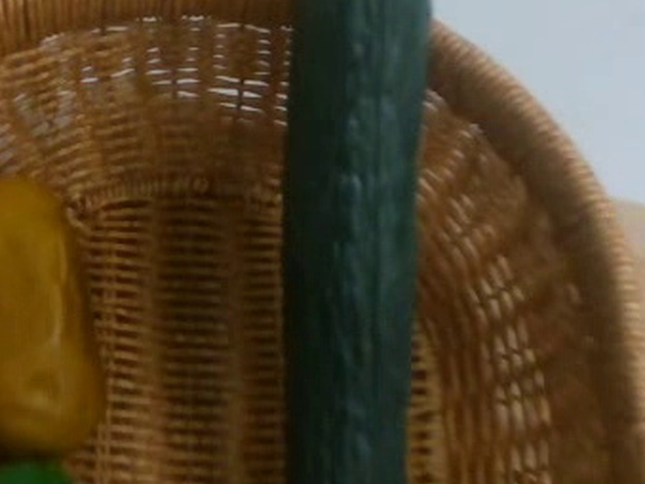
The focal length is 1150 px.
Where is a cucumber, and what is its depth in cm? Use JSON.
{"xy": [362, 27], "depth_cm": 31.7}
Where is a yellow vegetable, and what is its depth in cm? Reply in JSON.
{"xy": [6, 370], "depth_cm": 33.8}
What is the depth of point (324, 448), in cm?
31.7
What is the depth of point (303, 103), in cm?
32.5
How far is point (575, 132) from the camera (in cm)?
42.7
